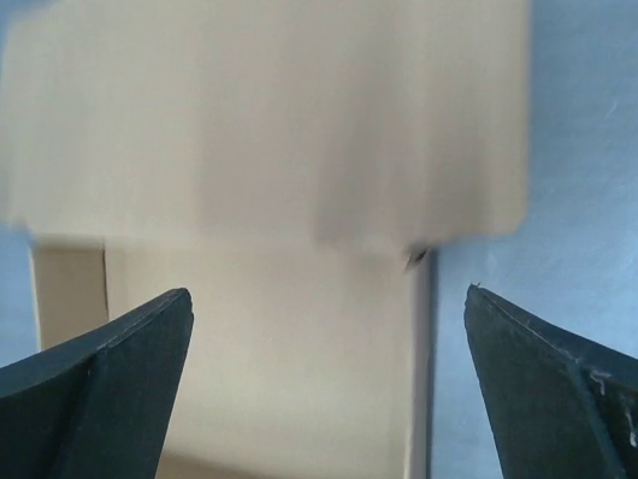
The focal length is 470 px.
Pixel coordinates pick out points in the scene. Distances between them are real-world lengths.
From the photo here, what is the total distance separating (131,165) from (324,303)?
156 millimetres

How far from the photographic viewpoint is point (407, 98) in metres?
0.263

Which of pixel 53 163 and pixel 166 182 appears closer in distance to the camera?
pixel 166 182

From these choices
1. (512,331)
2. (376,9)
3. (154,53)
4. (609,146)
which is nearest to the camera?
(512,331)

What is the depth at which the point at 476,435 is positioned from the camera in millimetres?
297

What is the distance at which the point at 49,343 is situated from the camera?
345mm

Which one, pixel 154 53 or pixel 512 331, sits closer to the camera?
pixel 512 331

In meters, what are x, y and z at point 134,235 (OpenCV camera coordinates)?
(-0.115, -0.003, 0.296)

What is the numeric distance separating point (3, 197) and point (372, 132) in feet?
0.881

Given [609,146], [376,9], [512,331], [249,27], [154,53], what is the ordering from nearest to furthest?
[512,331]
[609,146]
[376,9]
[249,27]
[154,53]

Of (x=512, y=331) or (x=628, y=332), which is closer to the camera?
(x=512, y=331)

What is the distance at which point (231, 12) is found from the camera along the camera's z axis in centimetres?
31.4

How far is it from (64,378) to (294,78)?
0.243 m

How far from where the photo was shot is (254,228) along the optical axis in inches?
10.74

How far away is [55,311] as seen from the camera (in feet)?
1.147

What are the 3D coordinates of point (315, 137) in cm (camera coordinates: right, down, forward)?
(-0.2, -5.9, 27.3)

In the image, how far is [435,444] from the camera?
0.307 m

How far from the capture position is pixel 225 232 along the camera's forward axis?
0.278 meters

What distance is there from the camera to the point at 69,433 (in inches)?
3.27

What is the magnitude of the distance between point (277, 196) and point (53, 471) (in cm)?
20.4

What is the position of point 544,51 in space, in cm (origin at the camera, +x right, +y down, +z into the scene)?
(12.4, -10.3, 25.4)

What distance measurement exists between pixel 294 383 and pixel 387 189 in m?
0.164

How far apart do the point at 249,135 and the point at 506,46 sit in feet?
0.507
